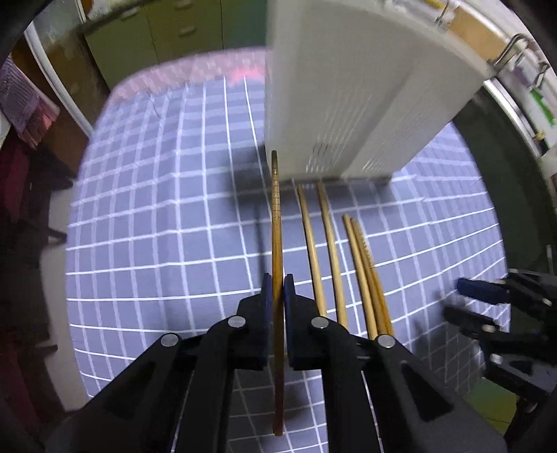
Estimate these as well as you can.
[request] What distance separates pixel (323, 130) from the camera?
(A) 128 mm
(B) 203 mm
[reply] A
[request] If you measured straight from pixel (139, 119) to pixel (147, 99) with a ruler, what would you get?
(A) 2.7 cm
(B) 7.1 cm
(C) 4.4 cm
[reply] C
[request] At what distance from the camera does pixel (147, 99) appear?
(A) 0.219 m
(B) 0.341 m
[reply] A
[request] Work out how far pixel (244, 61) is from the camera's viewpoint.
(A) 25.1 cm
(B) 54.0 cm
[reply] A
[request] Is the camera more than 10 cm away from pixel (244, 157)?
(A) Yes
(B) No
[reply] A
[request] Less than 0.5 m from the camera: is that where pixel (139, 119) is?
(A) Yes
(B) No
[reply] A
